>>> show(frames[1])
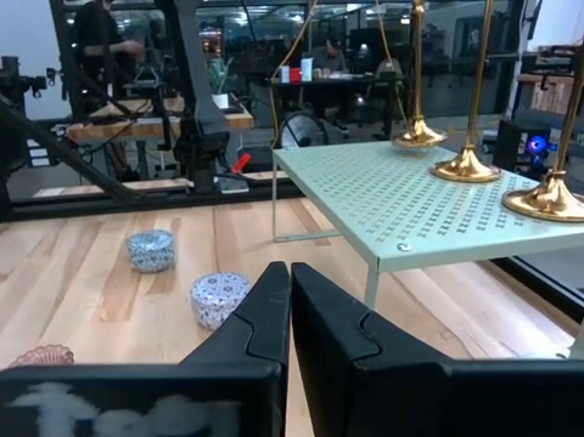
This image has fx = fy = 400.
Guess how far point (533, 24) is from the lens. Around 3.78 m.
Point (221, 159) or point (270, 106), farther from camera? Point (270, 106).
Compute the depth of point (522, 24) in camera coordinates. Around 3.81 m.
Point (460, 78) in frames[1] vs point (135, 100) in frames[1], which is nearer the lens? Point (135, 100) in frames[1].
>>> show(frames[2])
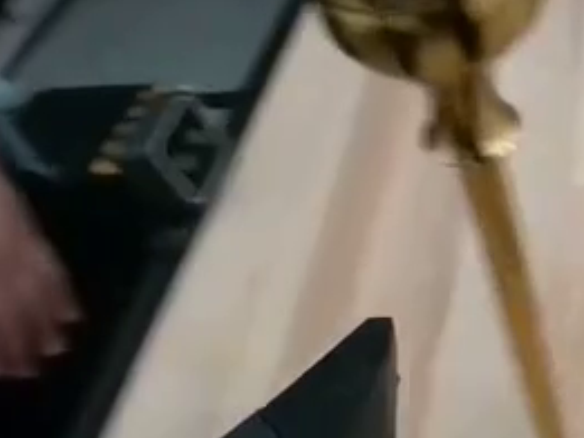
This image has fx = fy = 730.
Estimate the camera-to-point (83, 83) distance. Around 2.38 m.
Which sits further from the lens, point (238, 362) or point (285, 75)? Point (285, 75).
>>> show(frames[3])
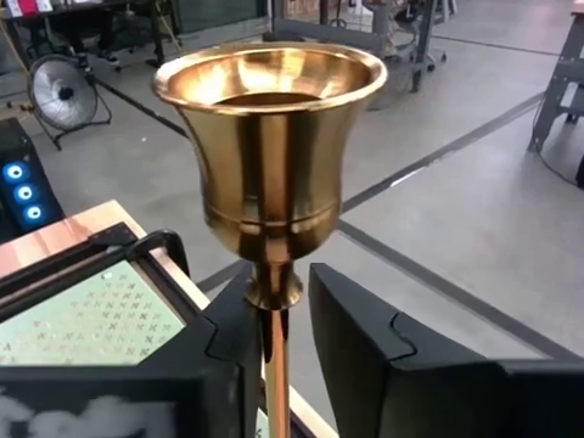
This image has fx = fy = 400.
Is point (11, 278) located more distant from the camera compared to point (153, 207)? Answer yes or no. No.
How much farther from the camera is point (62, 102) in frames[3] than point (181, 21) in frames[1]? 2.14 m.
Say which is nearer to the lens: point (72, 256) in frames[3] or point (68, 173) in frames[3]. Point (72, 256) in frames[3].
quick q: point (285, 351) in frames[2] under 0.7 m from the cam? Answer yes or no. Yes.
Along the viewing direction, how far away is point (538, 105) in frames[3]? Around 3.13 m.
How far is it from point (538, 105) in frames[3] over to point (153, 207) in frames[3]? Around 2.91 m.
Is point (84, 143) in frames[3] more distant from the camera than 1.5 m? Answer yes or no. Yes.
